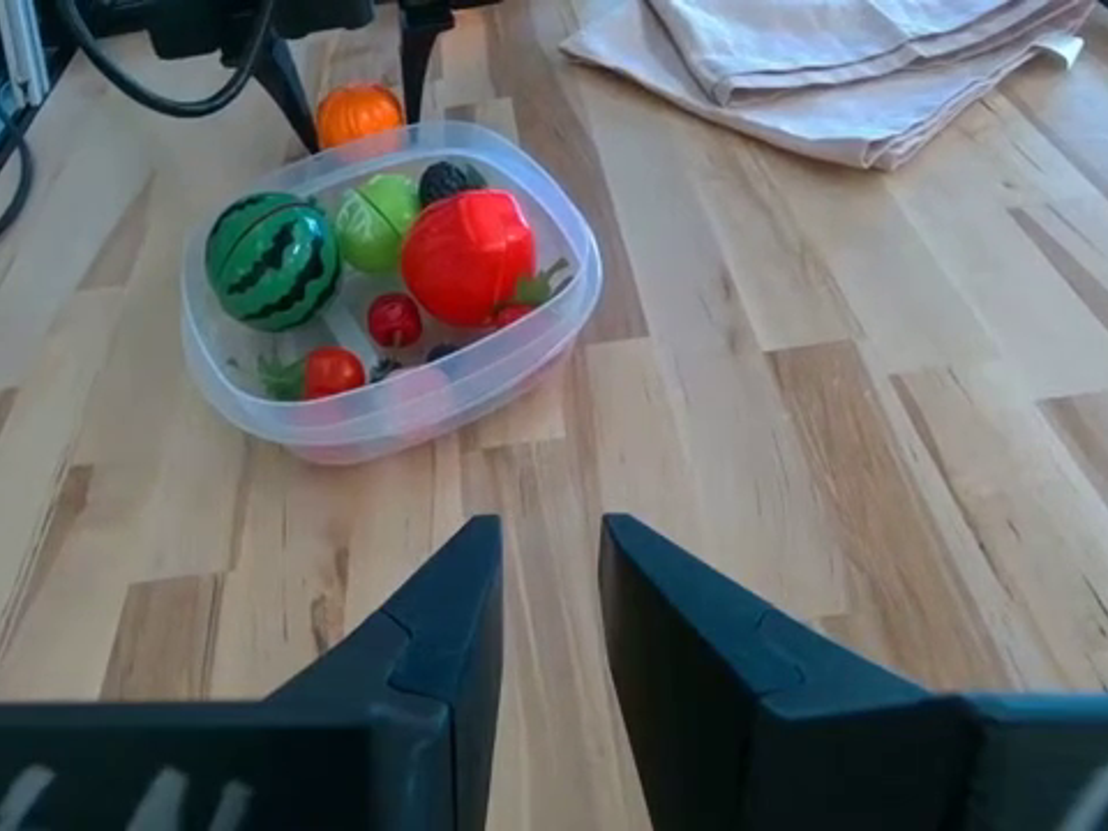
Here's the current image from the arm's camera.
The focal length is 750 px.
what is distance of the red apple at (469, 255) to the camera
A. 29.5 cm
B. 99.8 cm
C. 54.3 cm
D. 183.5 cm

A

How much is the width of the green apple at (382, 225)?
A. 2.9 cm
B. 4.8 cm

A

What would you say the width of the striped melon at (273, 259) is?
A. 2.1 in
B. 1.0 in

A

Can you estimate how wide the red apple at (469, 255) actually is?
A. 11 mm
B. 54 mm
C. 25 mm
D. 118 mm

B

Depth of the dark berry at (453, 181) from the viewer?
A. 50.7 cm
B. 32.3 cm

B

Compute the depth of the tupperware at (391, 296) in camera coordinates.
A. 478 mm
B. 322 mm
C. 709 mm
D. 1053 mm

B

